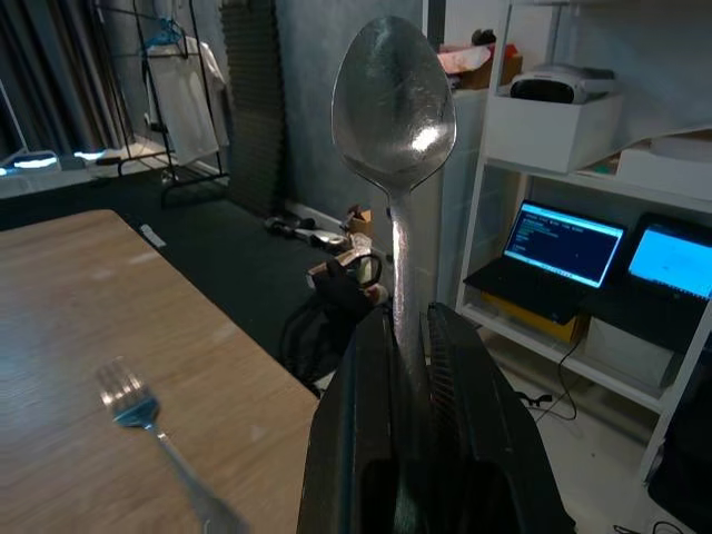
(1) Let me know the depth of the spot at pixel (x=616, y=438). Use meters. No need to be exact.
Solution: 1.03 m
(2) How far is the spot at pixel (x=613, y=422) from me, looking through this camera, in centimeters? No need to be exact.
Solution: 107 cm
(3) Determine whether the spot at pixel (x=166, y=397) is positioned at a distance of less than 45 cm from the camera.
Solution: yes
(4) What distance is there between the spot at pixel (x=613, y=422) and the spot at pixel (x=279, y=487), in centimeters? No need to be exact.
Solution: 109 cm
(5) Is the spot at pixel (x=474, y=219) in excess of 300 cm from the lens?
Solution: no
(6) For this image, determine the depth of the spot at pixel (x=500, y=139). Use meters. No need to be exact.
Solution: 1.00 m
